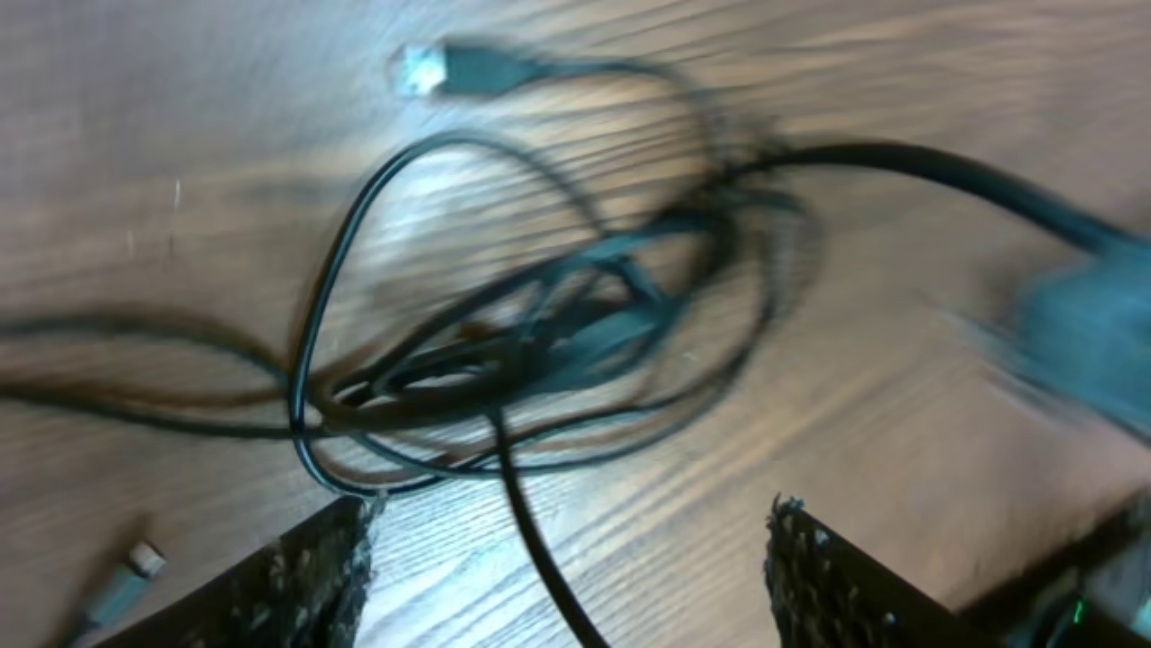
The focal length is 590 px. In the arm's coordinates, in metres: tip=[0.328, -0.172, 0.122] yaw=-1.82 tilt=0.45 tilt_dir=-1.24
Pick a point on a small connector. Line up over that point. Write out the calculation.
Small connector: pixel (461, 69)
Spot straight below the gripper: (440, 345)
Offset right in the picture ~ 0.010 m
Offset up in the picture ~ 0.094 m
Picture right, in the arm's axes = (cos(yaw), sin(yaw)) = (cos(-1.82), sin(-1.82)) = (-0.247, -0.969)
Picture up, in the arm's axes = (-sin(yaw), cos(yaw)) = (0.969, -0.247)
Move = offset right * picture right + offset up * picture up = 0.010 * (-0.247, -0.969) + 0.094 * (0.969, -0.247) = (0.089, -0.033) m
New position = tip + move = (0.328, -0.172) + (0.089, -0.033) = (0.417, -0.205) m
Distance to move = sqrt(0.089**2 + (-0.033)**2) = 0.095 m
Lined up already (within 0.02 m)? 0.095 >= 0.02, so no
